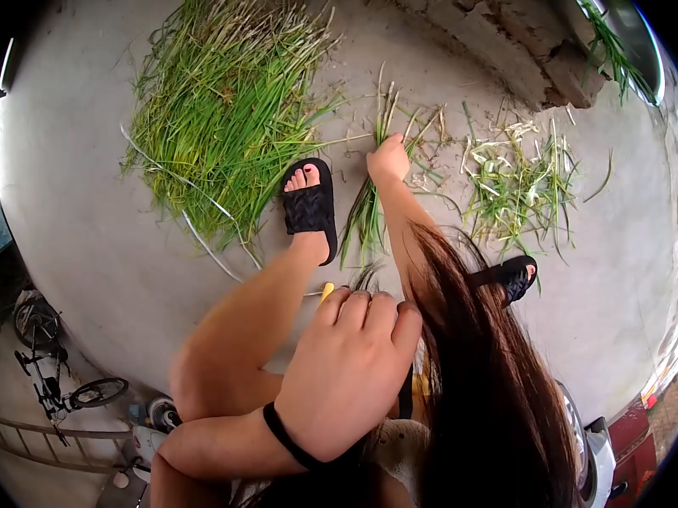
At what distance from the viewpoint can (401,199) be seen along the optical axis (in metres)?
0.361

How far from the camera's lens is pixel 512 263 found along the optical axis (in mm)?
583

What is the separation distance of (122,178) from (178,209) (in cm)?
27.7

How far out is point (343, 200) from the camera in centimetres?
57.1

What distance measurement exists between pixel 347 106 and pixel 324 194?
194mm

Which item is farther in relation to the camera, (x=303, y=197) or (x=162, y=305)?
(x=162, y=305)

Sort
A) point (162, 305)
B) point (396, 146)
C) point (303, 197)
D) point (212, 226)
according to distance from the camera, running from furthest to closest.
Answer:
point (162, 305) → point (212, 226) → point (303, 197) → point (396, 146)

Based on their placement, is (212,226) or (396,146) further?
(212,226)

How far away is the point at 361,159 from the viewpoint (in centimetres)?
52.6

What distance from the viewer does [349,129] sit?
1.612ft

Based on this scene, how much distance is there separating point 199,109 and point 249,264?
1.396 ft

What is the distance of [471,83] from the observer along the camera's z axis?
0.399 metres

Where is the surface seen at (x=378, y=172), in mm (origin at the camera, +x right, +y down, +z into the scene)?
(68, -139, 426)

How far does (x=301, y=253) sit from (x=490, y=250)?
46.7 centimetres

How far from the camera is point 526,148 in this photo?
440 millimetres

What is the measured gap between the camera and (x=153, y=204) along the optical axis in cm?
62.8

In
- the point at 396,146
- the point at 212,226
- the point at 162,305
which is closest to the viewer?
the point at 396,146

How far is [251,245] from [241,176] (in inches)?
7.57

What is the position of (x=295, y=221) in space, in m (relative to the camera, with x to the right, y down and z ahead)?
(-0.087, -0.064, 0.510)

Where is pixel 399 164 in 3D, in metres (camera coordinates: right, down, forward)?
(0.110, -0.161, 0.443)

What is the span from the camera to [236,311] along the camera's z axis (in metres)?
0.309

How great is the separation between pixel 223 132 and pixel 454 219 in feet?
1.796
